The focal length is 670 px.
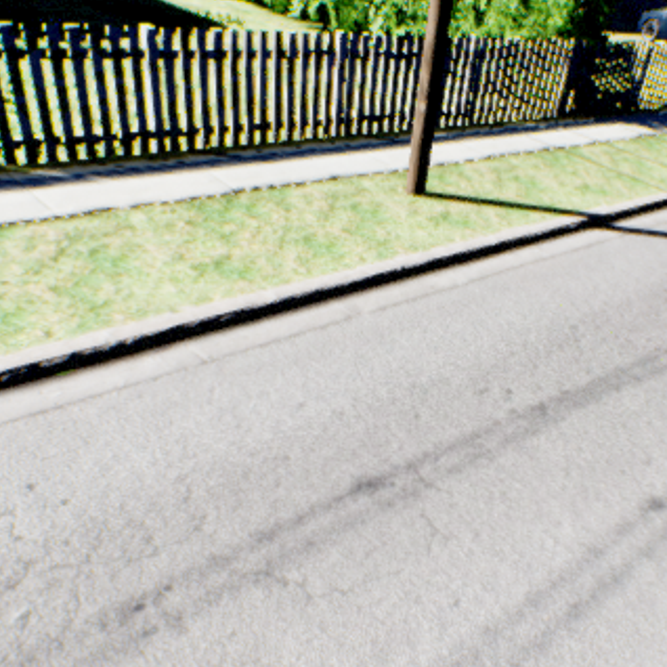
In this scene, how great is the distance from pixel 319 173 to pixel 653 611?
6304mm

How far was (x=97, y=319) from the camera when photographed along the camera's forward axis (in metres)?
5.02

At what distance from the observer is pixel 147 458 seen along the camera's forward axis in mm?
3963

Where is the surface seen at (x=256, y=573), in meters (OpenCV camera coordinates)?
(-0.37, 1.19, 3.26)

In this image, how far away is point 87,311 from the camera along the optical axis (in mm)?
5104

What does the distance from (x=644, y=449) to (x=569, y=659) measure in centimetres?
190

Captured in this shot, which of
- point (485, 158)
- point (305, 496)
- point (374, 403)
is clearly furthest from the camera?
point (485, 158)

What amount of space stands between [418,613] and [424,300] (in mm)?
3312

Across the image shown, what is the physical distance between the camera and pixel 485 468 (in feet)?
13.2

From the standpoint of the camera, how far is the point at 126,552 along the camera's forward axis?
3.35 m

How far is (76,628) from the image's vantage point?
117 inches

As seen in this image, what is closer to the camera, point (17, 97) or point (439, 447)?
point (439, 447)

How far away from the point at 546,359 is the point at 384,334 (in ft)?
4.29

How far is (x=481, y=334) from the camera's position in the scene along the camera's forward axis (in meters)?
5.49

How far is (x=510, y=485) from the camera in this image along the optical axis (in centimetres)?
389

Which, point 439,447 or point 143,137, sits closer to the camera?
point 439,447

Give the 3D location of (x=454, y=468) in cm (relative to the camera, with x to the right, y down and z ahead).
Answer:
(75, 85, 400)

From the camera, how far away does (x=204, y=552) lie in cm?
337

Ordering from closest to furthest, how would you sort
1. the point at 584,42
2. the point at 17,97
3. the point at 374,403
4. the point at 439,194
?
the point at 374,403, the point at 17,97, the point at 439,194, the point at 584,42

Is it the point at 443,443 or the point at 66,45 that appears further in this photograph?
the point at 66,45

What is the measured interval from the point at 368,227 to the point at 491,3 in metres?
8.20

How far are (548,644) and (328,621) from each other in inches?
41.6

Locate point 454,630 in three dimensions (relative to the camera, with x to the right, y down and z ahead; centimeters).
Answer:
(57, 142, 299)
